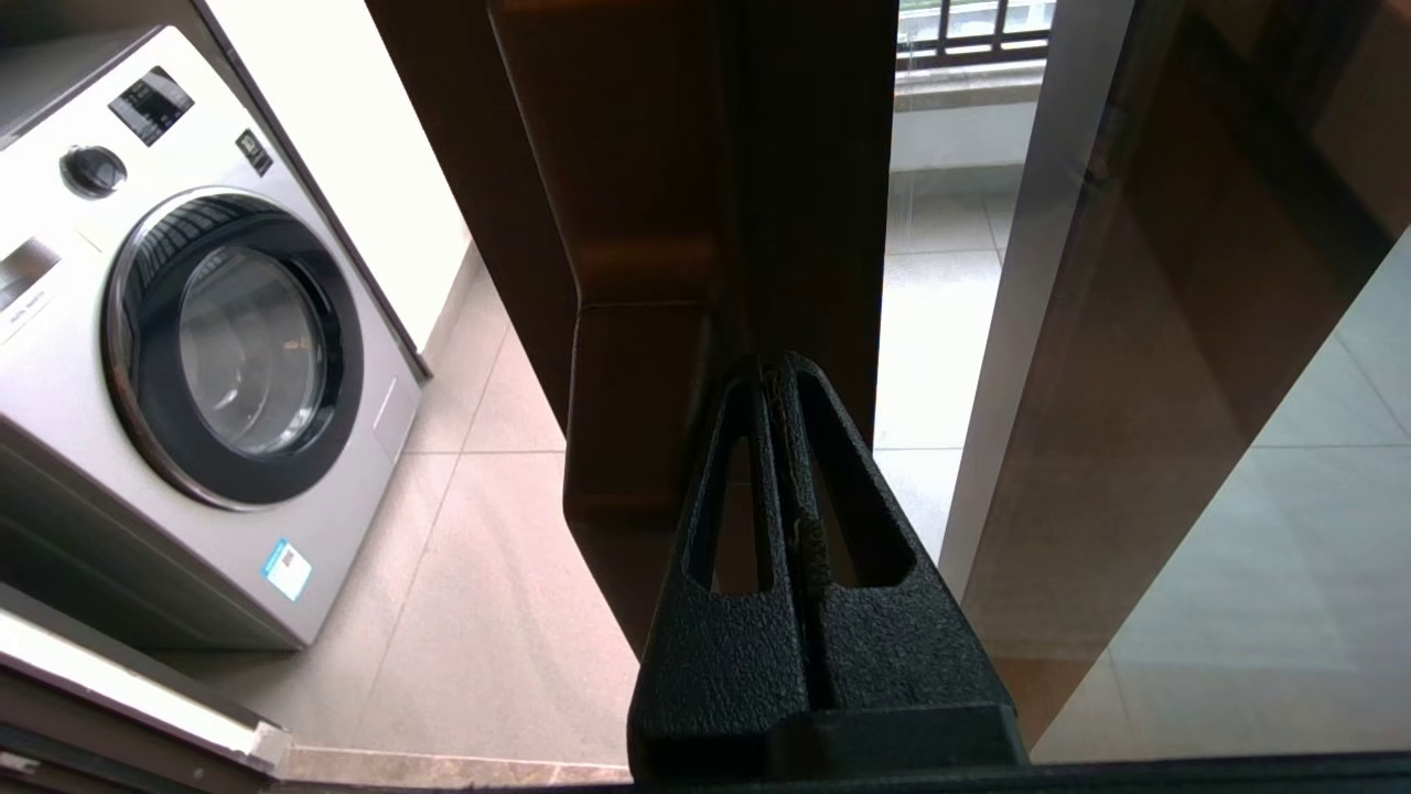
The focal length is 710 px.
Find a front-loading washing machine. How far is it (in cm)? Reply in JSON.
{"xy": [213, 393], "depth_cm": 100.6}
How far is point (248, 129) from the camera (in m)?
1.07
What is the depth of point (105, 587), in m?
1.05
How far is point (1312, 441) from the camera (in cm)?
121.1
